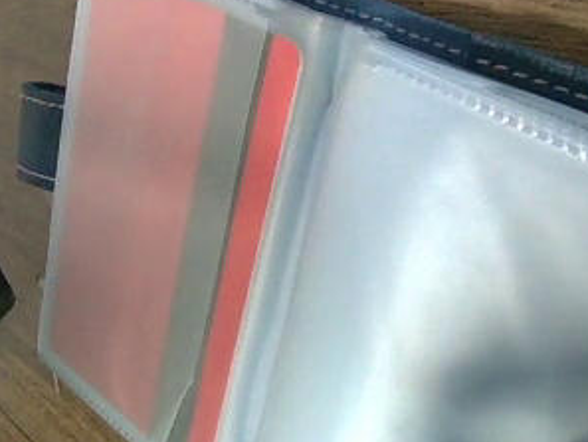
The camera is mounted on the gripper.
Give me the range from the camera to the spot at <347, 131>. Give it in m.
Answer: 0.110
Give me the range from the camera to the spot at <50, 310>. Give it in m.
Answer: 0.183
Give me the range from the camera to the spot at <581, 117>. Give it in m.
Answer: 0.083
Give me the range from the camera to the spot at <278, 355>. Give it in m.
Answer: 0.128
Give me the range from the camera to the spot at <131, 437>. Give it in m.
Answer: 0.165
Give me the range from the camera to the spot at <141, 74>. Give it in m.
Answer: 0.146
